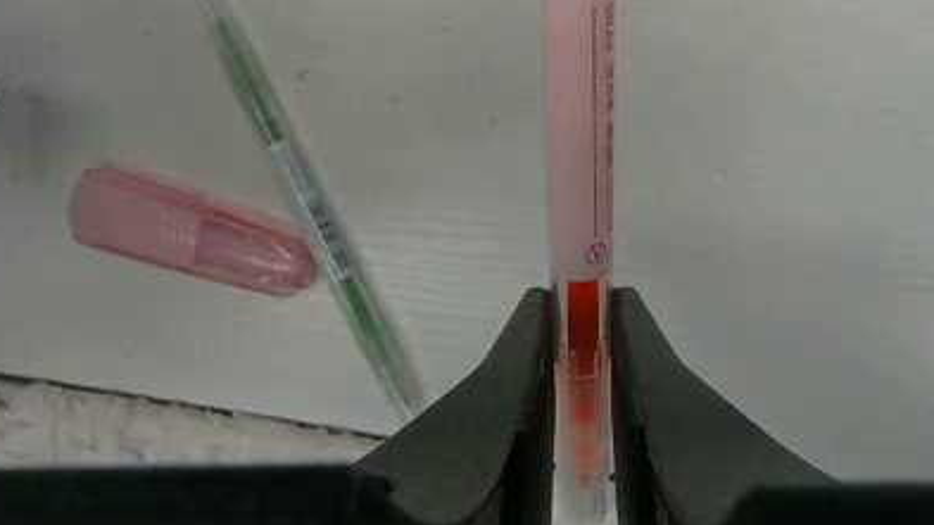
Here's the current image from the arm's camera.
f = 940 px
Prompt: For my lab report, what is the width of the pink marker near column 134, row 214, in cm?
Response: That'd be about 2.5 centimetres.

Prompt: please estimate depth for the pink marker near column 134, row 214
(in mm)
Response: Around 301 millimetres.

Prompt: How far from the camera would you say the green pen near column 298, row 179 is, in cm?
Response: 29.9 centimetres or so.

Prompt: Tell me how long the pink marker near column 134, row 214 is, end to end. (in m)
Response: I make the pink marker near column 134, row 214 about 0.086 metres.

